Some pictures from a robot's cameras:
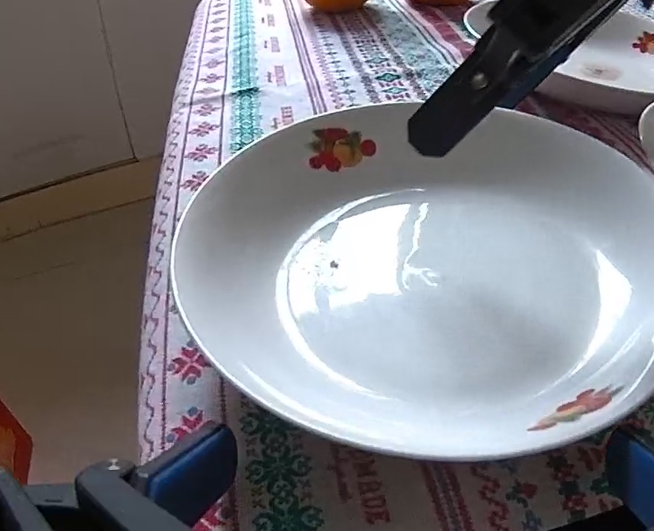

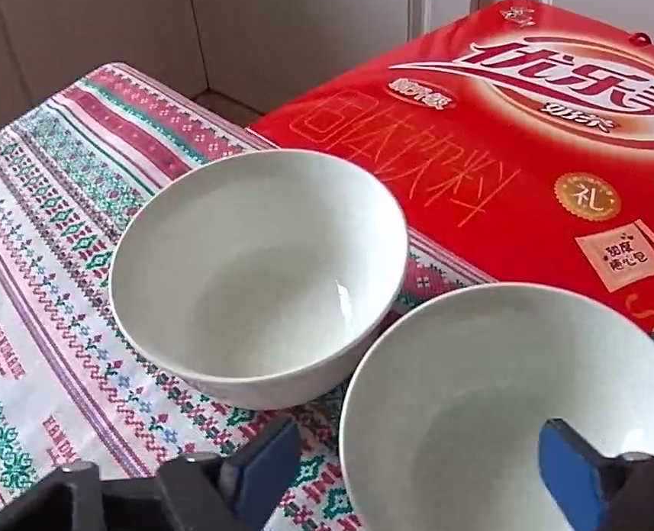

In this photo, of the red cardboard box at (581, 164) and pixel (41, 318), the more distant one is the red cardboard box at (581, 164).
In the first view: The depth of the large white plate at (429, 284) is 20.6cm.
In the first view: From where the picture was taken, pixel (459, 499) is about 14.4cm away.
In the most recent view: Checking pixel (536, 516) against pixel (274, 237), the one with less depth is pixel (536, 516).
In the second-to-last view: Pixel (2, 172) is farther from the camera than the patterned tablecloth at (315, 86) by 80.3cm.
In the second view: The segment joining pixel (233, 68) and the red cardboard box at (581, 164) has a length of 91.4cm.
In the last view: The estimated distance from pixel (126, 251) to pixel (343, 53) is 73.2cm.
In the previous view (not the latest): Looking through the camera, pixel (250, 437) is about 16.5cm away.
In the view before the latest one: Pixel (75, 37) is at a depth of 101.8cm.
